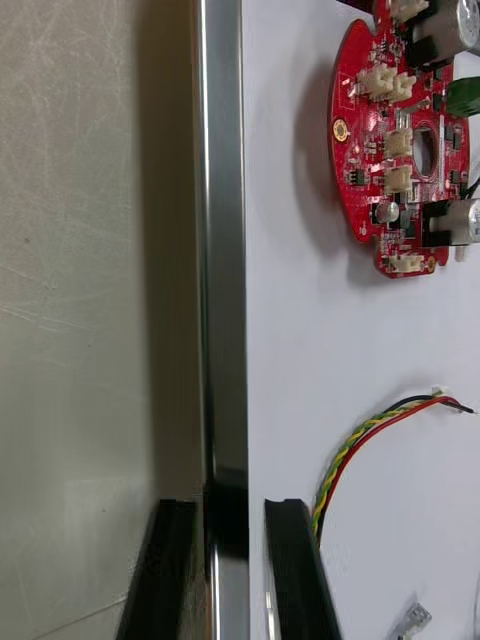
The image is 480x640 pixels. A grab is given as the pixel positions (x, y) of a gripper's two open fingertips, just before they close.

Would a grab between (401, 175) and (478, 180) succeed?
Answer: No

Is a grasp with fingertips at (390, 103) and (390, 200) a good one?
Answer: No

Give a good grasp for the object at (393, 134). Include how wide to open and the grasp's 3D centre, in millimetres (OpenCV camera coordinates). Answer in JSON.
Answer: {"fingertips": [[364, 162], [415, 163]], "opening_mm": 27, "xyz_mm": [52, -51, 129]}

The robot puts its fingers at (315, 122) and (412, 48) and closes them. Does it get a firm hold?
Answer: No

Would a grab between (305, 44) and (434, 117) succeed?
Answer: Yes

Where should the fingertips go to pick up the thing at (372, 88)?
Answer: [[337, 80], [414, 98]]

